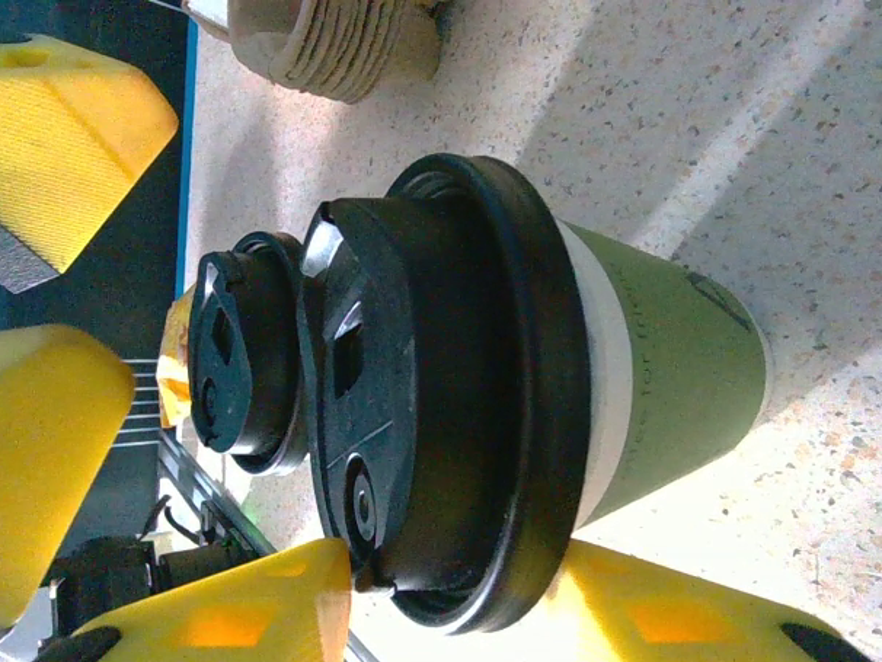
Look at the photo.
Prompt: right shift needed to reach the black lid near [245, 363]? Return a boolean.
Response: false

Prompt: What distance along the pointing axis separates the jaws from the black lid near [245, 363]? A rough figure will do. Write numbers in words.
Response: nine centimetres

